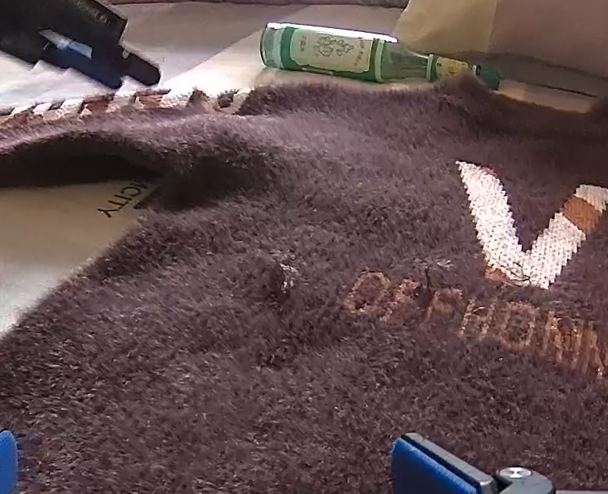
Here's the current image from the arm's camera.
**Tell me which of point 302,193 and point 227,79 sits nearer to the lens.**
Closer: point 302,193

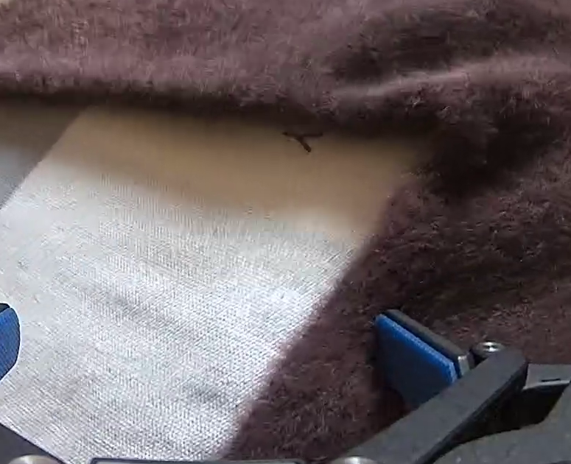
**Tell me which of point 455,20 and point 436,413 sits nearer to the lens.**
Closer: point 436,413

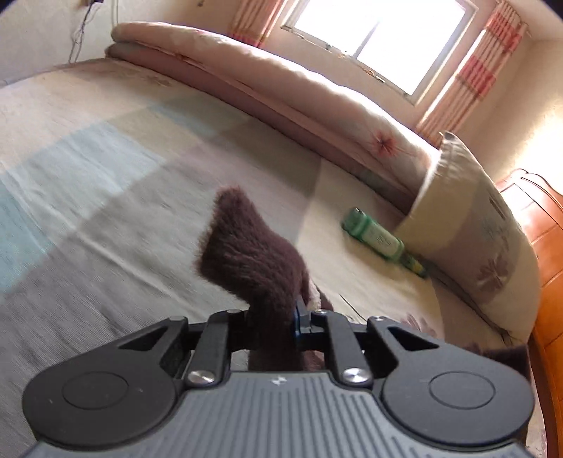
**Tell me which of point 314,112 and point 233,20 sits nearer to the lens.**
Closer: point 314,112

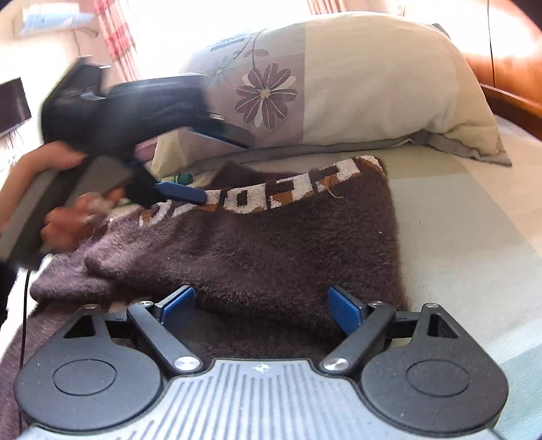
**Tell me which of point 310,332 and point 177,259 sits nearer to the lens.**
Closer: point 310,332

